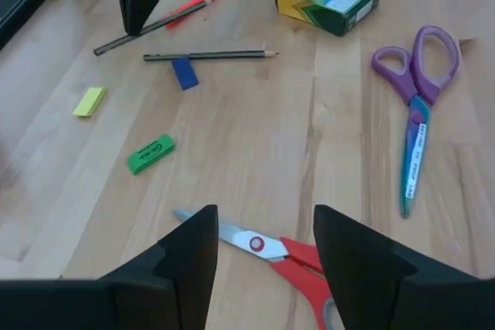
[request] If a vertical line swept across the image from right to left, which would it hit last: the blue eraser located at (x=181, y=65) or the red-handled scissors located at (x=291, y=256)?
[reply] the blue eraser
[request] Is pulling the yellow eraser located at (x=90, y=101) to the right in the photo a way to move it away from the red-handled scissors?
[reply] no
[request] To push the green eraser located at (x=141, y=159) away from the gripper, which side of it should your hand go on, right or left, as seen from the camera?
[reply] right
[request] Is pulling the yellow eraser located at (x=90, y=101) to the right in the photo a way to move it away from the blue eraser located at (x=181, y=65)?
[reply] no
